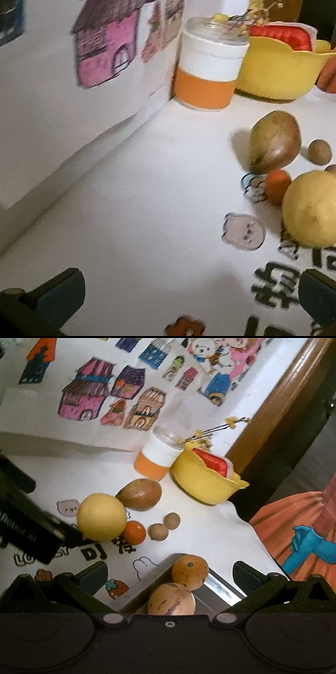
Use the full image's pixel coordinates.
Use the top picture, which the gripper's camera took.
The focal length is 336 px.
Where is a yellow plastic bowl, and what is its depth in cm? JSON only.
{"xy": [279, 71], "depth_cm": 43.9}
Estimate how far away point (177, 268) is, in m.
0.208
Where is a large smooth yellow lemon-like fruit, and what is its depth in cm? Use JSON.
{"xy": [317, 208], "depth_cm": 21.6}
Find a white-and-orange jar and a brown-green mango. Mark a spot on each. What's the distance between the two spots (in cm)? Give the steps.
White-and-orange jar: at (209, 69), depth ≈ 38.4 cm
Brown-green mango: at (275, 141), depth ≈ 30.2 cm
Difference in the image plane ≈ 11.4 cm
Depth difference = 38.4 - 30.2 = 8.2 cm
Distance = √(difference in the image plane² + depth difference²) = √(11.4² + 8.2²) = 14.0 cm
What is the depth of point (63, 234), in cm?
21.0
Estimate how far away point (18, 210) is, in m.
0.192
